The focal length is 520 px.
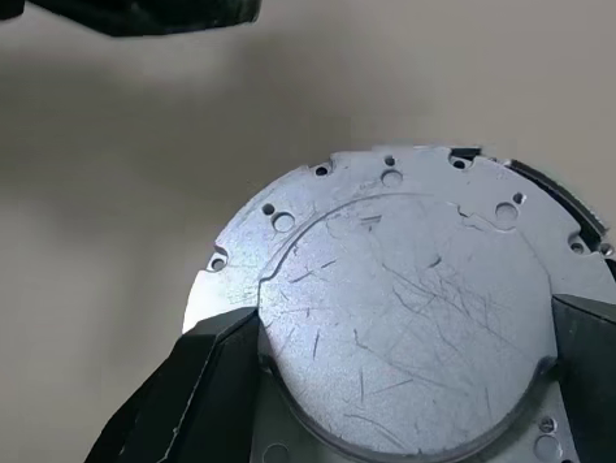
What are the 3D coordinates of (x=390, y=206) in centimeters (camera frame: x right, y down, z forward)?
(1.7, -0.5, 10.4)

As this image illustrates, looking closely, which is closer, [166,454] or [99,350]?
[166,454]

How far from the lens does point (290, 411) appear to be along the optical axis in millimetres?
94

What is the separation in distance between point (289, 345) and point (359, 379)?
0.048 ft

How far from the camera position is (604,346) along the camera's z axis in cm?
7.4

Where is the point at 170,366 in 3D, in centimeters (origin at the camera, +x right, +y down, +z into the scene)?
(-1.9, 1.9, 7.3)

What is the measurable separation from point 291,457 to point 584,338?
0.179 feet

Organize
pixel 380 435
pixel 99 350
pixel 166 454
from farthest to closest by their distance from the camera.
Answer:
1. pixel 99 350
2. pixel 380 435
3. pixel 166 454

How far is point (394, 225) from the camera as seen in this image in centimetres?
10.2

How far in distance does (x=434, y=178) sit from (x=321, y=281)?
0.105ft

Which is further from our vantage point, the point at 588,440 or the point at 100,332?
the point at 100,332

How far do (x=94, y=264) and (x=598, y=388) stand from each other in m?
0.148

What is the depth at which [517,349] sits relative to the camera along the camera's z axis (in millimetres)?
90

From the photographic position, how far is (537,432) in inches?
3.41

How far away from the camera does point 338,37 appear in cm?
18.0

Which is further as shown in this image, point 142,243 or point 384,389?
point 142,243

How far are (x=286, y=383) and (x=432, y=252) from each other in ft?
0.122

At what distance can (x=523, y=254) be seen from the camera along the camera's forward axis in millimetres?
97

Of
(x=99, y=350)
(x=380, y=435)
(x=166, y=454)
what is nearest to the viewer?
(x=166, y=454)

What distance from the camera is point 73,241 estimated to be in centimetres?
17.4

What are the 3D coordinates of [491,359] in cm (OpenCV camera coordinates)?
(3.3, 2.3, 9.0)

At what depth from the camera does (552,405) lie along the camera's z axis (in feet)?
0.289
